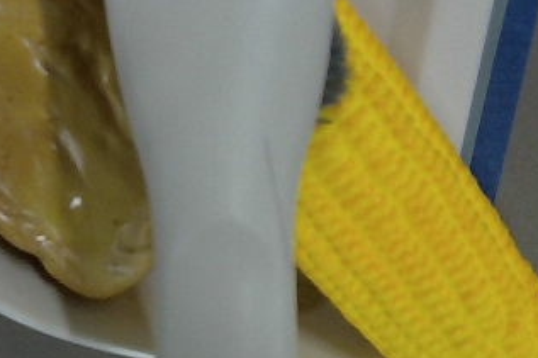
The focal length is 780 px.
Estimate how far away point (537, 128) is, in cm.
22.0
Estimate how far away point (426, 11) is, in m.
0.210
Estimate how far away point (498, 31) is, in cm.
21.3
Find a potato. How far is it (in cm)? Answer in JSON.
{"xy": [5, 27], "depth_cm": 17.7}
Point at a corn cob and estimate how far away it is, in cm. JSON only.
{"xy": [406, 245], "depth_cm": 17.6}
